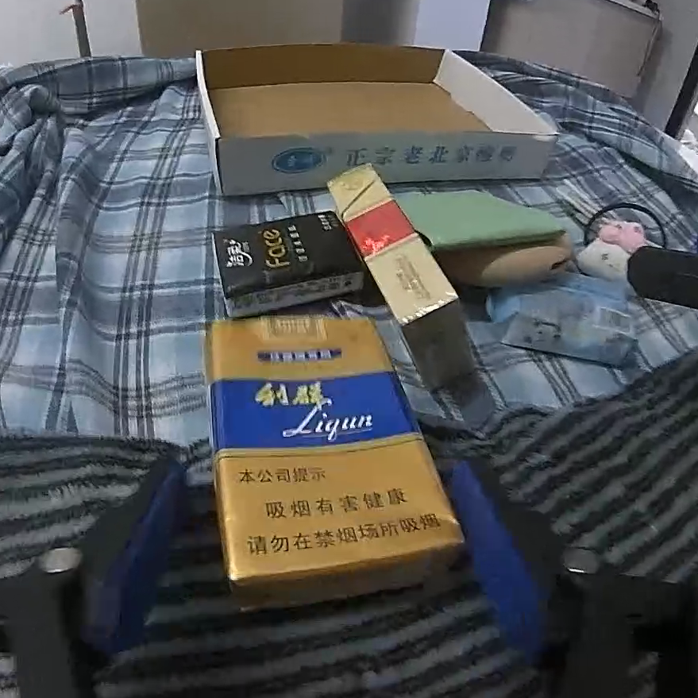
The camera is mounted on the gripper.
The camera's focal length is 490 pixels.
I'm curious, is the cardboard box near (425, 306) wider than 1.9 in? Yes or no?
No.

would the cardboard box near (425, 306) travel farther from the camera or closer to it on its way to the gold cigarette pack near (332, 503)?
Closer.

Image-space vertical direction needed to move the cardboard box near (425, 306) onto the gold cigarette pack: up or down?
Down.

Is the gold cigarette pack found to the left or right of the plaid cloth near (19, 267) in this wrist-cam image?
Right.

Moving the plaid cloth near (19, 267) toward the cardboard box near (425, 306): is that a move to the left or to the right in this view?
Right.

